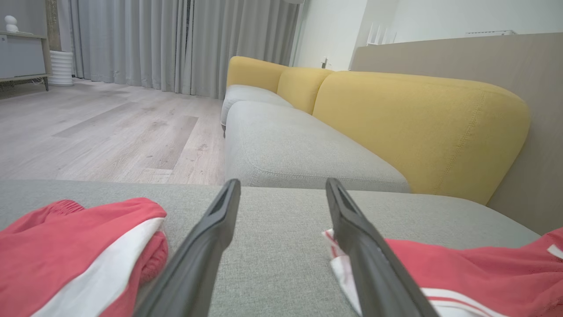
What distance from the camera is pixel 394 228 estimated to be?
319 millimetres

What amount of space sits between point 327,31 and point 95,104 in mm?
2344

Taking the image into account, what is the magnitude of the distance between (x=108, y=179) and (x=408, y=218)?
44.35 inches

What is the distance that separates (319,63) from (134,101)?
2.010m

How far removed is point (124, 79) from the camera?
295.4cm

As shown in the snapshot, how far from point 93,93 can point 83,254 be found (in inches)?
114.14

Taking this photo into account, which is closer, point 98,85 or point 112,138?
point 112,138

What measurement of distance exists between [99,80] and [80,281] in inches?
151.19

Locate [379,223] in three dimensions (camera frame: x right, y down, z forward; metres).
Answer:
(0.147, 0.084, 0.322)

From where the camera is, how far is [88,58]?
2.724m

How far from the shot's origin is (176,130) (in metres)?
1.658

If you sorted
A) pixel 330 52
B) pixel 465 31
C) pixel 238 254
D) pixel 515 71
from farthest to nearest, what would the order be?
pixel 330 52 → pixel 465 31 → pixel 515 71 → pixel 238 254

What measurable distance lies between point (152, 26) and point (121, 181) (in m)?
2.877

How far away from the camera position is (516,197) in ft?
2.283

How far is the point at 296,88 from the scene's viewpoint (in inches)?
78.07

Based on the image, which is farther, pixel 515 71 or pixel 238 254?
pixel 515 71

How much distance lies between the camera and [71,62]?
2231mm

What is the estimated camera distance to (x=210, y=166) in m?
1.220

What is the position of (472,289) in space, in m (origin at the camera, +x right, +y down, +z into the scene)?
(0.196, 0.125, 0.210)

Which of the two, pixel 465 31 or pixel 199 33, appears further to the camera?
pixel 199 33

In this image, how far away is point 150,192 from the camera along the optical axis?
31.0cm

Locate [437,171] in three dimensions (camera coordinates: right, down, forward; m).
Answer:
(0.496, 0.010, 0.672)

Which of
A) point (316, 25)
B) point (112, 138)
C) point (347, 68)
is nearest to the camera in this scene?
point (112, 138)
